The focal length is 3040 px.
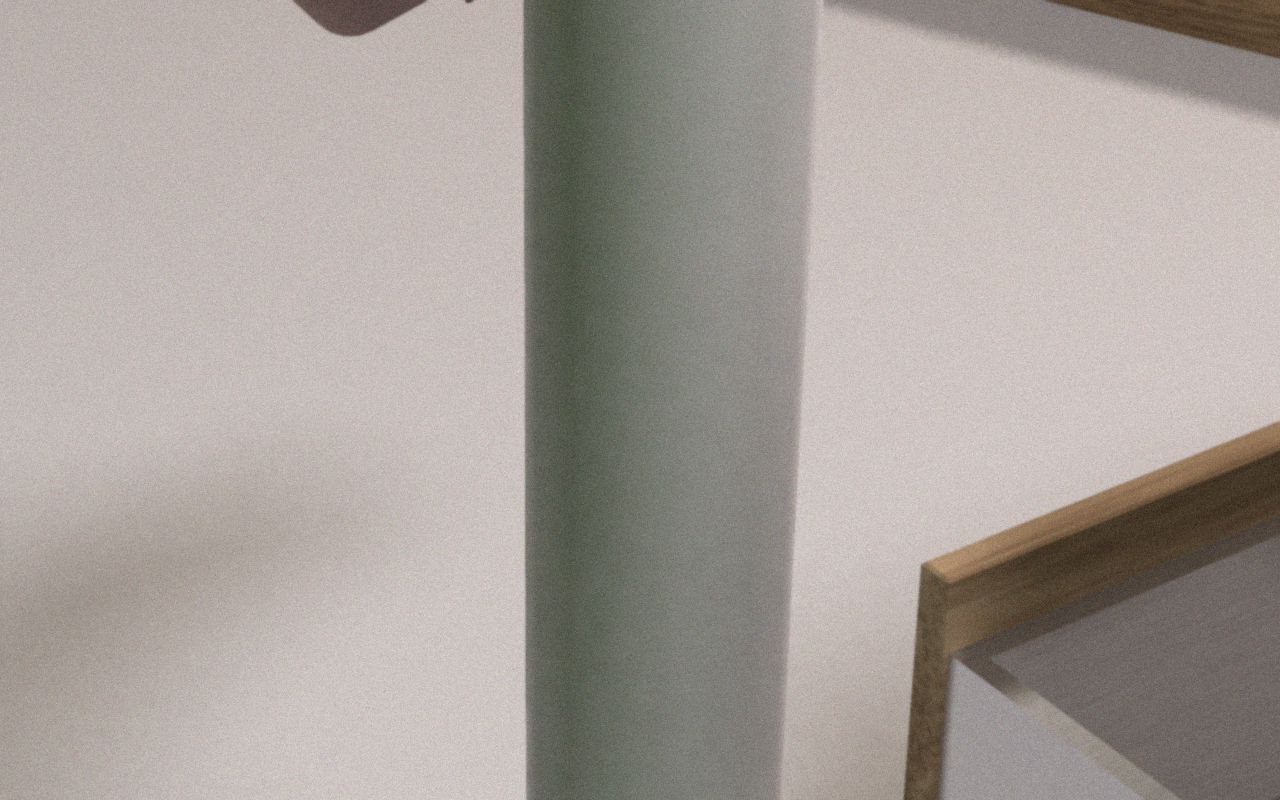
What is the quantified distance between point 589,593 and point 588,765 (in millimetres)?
42

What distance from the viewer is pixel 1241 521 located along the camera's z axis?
2.966 ft

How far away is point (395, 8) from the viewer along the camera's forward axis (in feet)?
2.60

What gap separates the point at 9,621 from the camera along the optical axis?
1.08 m

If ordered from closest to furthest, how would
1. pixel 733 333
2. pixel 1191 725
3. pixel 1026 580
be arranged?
pixel 733 333
pixel 1026 580
pixel 1191 725

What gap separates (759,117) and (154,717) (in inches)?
21.71

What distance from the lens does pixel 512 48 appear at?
1.51 m

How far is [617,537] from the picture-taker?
57.7cm

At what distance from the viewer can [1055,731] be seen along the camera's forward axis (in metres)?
0.82

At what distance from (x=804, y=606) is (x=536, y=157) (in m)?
0.56

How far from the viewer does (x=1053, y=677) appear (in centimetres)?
86.9

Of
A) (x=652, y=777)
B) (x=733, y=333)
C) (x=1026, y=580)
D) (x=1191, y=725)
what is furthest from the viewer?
(x=1191, y=725)

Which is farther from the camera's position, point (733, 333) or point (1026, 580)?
point (1026, 580)

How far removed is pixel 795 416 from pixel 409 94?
90.2 cm

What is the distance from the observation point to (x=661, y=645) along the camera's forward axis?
1.932 ft

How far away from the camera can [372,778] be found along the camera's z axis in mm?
1001

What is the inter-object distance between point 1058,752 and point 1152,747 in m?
0.10

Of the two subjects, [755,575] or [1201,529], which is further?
[1201,529]

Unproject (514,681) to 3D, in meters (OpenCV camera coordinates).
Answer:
(-0.043, 0.097, 1.049)

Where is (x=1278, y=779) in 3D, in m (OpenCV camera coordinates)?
(0.202, 0.120, 0.962)

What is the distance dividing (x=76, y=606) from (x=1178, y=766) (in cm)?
40.0

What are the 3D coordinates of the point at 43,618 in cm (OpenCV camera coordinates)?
(-21.1, 7.7, 107.8)
